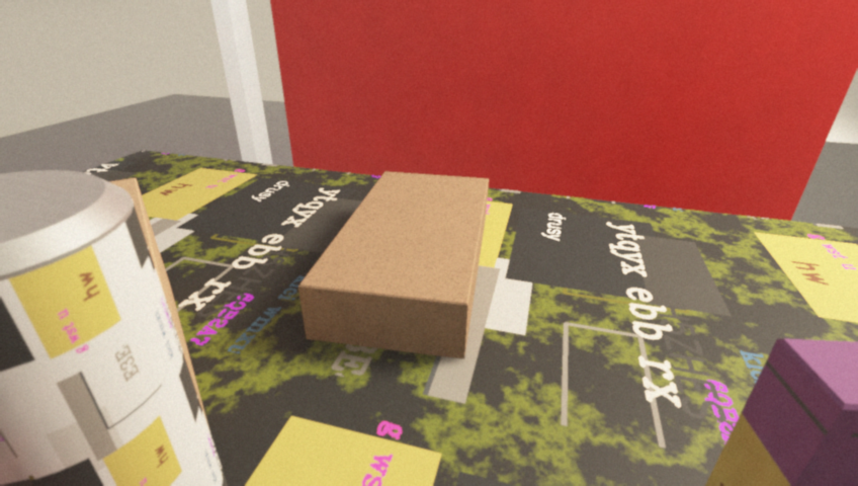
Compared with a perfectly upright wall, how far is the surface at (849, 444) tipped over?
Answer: about 0°
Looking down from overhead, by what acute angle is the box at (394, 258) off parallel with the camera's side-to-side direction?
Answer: about 80°
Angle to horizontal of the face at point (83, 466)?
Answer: about 90°
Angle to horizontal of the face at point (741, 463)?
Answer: about 90°
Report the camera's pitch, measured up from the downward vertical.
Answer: about 61°
